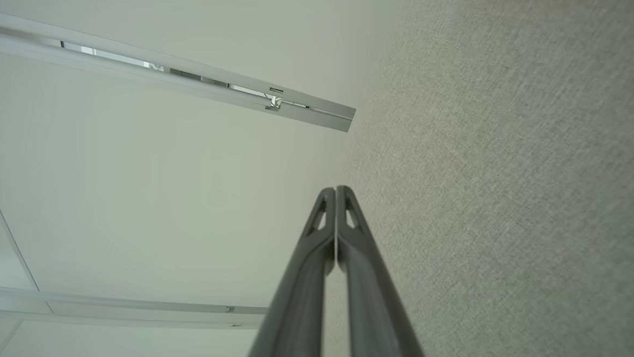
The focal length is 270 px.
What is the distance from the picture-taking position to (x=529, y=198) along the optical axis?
0.455 feet

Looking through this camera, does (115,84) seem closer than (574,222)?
No

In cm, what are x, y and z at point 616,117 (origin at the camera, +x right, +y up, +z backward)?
(13.3, 2.7, -10.8)

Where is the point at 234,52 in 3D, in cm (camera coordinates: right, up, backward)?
(-19.7, 30.0, -63.0)

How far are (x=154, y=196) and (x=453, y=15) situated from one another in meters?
0.90

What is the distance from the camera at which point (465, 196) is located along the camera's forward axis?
17.7 cm

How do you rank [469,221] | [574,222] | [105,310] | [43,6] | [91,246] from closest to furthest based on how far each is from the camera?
1. [574,222]
2. [469,221]
3. [43,6]
4. [91,246]
5. [105,310]

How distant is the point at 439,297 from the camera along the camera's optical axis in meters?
0.18

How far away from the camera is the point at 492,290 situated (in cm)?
15.0

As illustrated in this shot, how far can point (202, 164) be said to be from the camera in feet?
2.60

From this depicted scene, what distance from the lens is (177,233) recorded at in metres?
0.94

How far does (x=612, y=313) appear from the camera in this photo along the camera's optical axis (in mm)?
101

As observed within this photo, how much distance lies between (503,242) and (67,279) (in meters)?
1.43

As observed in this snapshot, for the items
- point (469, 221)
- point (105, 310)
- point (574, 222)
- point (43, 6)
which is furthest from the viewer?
point (105, 310)

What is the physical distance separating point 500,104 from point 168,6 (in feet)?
2.22

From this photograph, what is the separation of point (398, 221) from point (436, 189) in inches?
2.05

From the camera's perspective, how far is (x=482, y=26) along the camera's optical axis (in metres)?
0.19

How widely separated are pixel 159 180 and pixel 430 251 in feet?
2.72

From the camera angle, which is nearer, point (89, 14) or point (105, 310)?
point (89, 14)

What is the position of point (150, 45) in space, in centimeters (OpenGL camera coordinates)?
(-38.2, 30.6, -60.6)

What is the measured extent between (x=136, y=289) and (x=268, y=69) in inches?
40.63

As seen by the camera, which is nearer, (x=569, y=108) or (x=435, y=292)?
(x=569, y=108)

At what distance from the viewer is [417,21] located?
0.954ft
